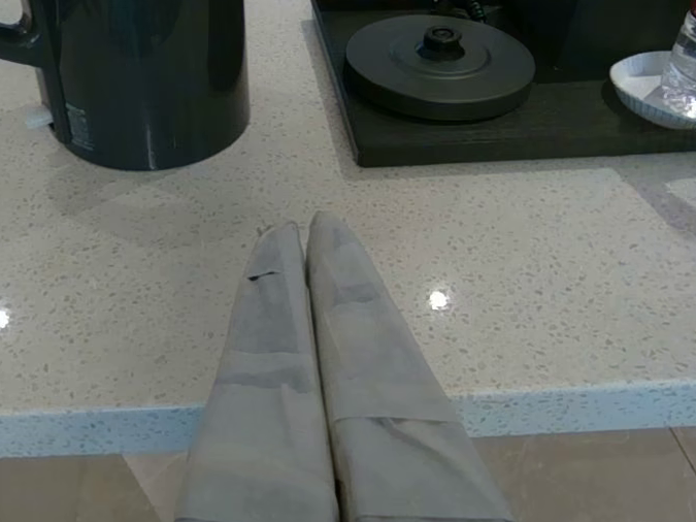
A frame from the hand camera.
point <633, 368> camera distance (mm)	345
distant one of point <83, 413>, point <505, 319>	point <505, 319>
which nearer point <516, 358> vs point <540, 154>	point <516, 358>
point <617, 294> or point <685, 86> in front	point <617, 294>
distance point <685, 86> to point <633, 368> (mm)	249
